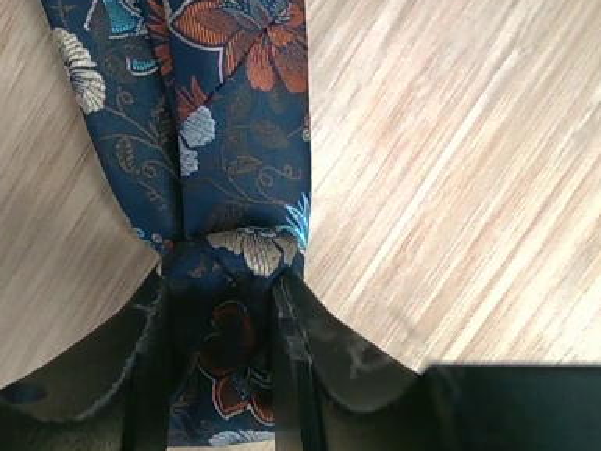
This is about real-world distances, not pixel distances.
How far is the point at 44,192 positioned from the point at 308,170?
6.1 centimetres

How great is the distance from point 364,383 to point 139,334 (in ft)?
0.119

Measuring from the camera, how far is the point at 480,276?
0.560ft

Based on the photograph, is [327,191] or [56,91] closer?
[56,91]

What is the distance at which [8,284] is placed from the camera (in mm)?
141

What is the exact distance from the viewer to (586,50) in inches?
6.30

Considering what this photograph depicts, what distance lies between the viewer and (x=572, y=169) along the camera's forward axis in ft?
0.552

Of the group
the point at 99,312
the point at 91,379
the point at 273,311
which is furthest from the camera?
the point at 99,312

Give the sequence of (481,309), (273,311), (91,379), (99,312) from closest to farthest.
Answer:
(91,379) < (273,311) < (99,312) < (481,309)

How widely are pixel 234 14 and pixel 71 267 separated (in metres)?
0.071

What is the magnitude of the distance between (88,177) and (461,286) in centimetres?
10.1

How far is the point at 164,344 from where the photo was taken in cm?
11.1

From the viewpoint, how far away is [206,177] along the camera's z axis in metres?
0.131

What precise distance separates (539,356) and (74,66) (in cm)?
14.7

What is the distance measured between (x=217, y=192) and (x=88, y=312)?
0.156 ft

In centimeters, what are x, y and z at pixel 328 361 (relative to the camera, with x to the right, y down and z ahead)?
(0.4, 1.8, 8.6)

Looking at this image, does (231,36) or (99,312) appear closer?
(231,36)

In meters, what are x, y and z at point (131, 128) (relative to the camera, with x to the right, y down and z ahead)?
(-0.037, -0.021, 0.129)

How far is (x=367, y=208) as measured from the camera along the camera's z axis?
15.8cm

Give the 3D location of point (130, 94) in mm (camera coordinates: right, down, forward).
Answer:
(-37, -28, 128)

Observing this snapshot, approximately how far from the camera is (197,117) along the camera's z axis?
0.417 feet

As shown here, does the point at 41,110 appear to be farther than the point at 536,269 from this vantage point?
No

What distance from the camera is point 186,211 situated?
0.133m
